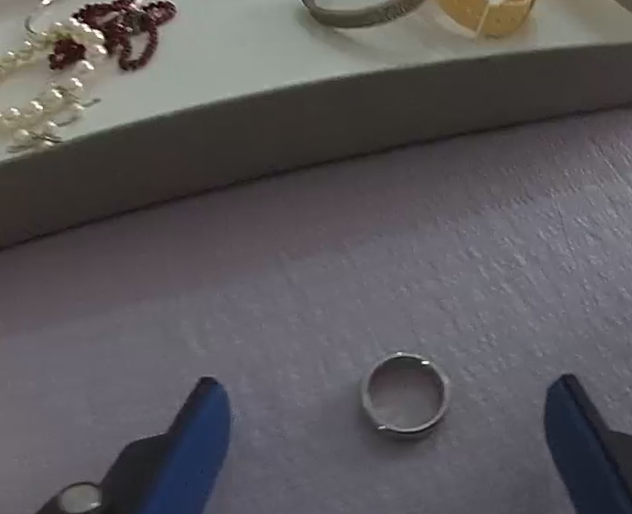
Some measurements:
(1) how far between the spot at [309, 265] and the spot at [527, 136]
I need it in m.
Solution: 0.096 metres
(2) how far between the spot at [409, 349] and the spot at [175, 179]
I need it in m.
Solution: 0.086 metres
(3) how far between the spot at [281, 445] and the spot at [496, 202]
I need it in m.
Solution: 0.101 metres
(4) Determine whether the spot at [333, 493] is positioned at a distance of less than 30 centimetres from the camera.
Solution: yes
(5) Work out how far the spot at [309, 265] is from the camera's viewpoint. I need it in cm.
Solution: 15.9 centimetres
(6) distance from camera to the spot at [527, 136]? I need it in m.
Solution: 0.190 metres
